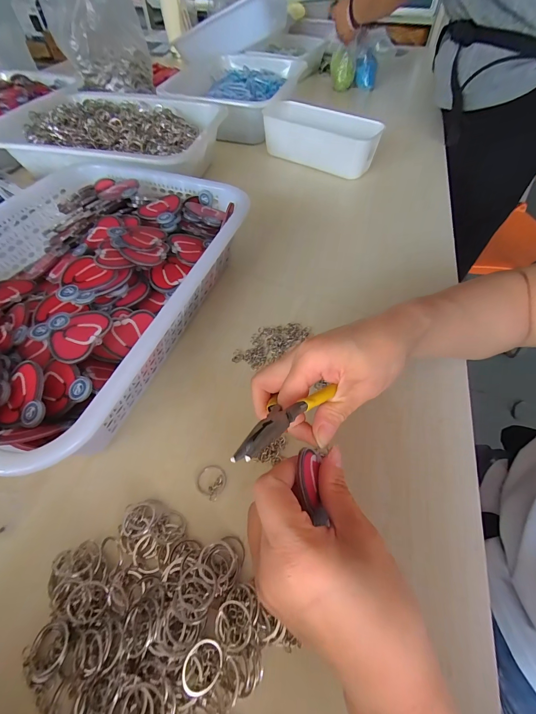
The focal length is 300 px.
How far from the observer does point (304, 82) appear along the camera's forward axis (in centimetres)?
82.1

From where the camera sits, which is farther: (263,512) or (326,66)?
(326,66)

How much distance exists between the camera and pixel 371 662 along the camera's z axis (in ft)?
0.42

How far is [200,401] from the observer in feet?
0.95

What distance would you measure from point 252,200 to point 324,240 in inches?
7.73

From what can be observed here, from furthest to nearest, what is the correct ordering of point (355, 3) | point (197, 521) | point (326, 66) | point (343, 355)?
1. point (326, 66)
2. point (355, 3)
3. point (197, 521)
4. point (343, 355)

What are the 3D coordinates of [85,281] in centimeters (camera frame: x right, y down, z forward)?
(-16.5, -6.9, 27.2)

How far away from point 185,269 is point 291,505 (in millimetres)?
246

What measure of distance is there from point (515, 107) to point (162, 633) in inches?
34.35

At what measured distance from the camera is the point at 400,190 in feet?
1.99

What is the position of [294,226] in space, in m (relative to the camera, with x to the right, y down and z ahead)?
(0.058, -0.285, 0.652)

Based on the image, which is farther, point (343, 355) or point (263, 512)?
point (343, 355)

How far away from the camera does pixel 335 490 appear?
0.18 meters

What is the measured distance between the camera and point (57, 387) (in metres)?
0.24

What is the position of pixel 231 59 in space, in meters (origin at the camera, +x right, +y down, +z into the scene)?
(-0.087, -0.708, 0.714)

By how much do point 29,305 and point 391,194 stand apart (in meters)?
0.64

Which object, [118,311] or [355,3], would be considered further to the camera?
[355,3]

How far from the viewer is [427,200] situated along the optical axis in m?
0.63

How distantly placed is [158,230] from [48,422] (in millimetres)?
217

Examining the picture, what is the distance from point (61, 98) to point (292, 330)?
64.1cm

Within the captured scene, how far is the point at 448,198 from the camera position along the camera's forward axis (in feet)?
2.07

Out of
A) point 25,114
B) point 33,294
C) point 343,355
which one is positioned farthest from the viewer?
point 25,114

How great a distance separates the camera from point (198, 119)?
0.56 meters
